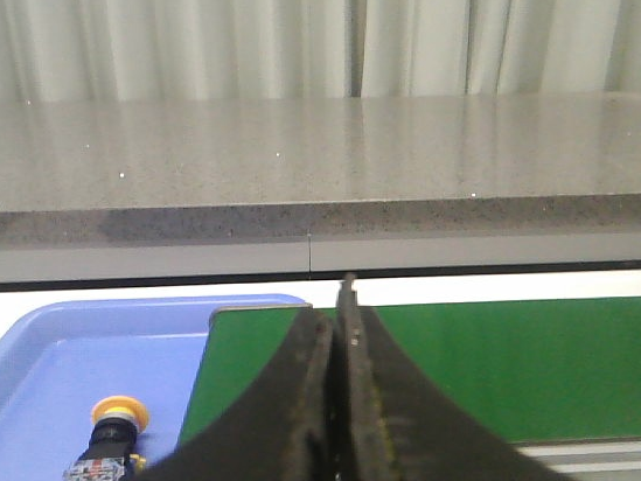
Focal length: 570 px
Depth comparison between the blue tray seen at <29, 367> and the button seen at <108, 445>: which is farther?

the blue tray

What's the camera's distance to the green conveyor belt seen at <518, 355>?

15.5 inches

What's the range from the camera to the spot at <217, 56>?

46.1 inches

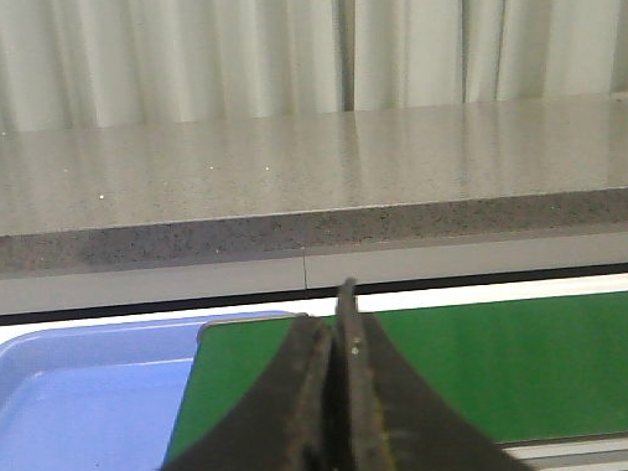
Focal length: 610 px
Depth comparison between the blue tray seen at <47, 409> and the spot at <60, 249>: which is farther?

the spot at <60, 249>

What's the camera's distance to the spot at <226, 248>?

24.1 inches

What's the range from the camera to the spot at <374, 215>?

23.9 inches

